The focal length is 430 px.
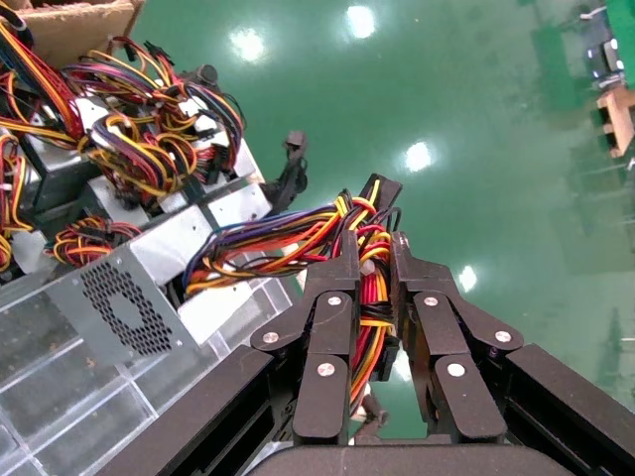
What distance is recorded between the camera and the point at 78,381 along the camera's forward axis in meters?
0.563

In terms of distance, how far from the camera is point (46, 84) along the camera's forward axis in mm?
400

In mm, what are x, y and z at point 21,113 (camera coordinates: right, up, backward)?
(-277, 117, -422)

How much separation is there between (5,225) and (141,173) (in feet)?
0.391

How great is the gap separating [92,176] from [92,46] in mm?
147

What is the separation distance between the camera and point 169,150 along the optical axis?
500 mm

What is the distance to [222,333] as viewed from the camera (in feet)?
2.291

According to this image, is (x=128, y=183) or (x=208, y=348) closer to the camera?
(x=128, y=183)

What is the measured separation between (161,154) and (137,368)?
1.077 ft

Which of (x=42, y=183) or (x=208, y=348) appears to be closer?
(x=42, y=183)

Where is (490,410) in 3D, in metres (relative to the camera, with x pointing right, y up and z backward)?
(0.032, -0.032, -0.077)

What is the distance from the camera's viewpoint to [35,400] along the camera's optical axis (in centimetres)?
53.2

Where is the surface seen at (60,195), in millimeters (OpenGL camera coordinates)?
(-300, 49, -524)

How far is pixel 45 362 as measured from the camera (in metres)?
0.542

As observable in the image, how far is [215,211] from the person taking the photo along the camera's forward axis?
56.7 cm

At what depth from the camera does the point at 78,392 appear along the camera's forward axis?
562 mm

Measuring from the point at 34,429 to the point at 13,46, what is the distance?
42.5cm

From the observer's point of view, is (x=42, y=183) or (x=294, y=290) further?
(x=294, y=290)

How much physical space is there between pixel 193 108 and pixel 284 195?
6.13 inches

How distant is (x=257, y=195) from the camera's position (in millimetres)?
610

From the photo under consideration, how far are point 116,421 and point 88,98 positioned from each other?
1.340 ft
